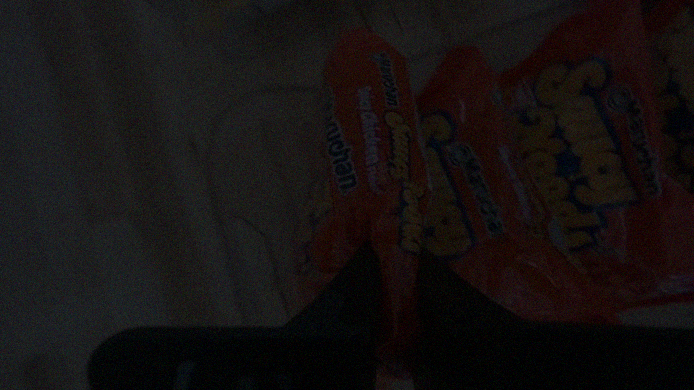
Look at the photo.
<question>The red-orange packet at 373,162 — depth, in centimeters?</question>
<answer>Roughly 10.7 cm.</answer>
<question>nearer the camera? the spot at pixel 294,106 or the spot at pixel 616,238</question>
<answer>The spot at pixel 616,238.</answer>
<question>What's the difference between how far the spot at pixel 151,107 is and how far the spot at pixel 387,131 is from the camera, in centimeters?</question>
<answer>Roughly 16.2 cm.</answer>
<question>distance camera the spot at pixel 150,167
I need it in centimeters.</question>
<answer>Roughly 27.1 cm.</answer>
